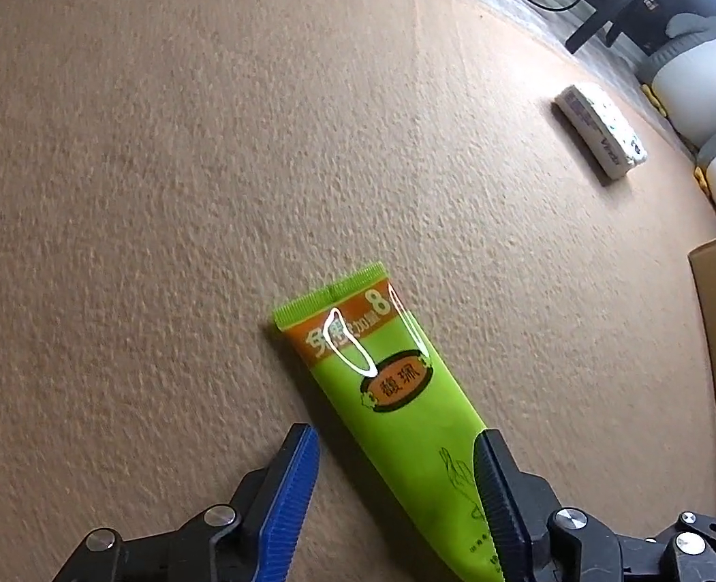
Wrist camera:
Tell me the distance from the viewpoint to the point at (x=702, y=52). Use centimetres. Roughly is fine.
Around 34 centimetres.

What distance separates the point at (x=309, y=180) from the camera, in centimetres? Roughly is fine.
Around 16 centimetres.

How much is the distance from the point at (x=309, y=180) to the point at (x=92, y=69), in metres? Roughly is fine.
Around 0.11 metres.

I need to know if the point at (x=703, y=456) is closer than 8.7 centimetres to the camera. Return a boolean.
False

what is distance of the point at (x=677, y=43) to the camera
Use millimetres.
Around 372 millimetres.

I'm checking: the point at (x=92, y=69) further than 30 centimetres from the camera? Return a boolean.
False

